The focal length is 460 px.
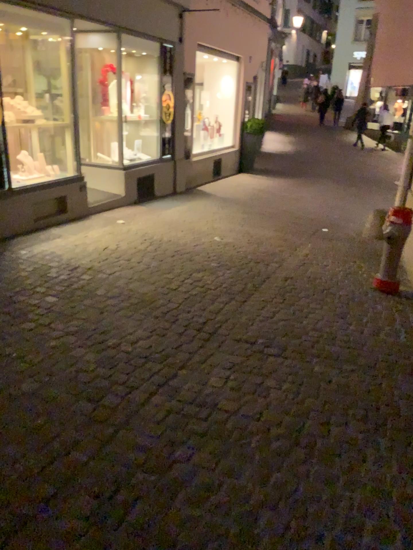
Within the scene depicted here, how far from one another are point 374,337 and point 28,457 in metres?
2.35

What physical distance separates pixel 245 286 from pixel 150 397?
6.40 feet

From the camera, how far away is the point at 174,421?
2.20 meters

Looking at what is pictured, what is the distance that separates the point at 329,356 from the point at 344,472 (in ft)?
3.61

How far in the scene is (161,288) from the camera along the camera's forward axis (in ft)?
12.9

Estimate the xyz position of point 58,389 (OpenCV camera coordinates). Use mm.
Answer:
(-761, 619, 2373)

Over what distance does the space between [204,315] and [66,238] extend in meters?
2.24

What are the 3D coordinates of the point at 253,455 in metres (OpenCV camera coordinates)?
(0.21, 0.80, 1.98)

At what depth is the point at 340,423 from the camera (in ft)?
7.31

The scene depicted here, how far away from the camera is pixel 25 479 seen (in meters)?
1.79

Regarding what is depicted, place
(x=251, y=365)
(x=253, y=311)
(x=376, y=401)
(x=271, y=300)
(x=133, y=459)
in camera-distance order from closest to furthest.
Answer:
(x=133, y=459)
(x=376, y=401)
(x=251, y=365)
(x=253, y=311)
(x=271, y=300)

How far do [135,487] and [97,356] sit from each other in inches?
42.1

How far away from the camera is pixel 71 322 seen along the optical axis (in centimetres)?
312

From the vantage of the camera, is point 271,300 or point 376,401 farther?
point 271,300

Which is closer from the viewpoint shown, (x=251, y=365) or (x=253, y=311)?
(x=251, y=365)

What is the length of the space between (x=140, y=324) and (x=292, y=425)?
1.39m

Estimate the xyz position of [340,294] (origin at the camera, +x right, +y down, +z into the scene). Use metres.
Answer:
(1.18, 0.22, 4.05)

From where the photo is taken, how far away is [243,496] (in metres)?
1.75

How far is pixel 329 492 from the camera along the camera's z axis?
1.78m

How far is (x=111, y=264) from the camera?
4.35 m

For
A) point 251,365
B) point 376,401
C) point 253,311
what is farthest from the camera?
point 253,311

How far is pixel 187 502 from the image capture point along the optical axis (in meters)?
1.72
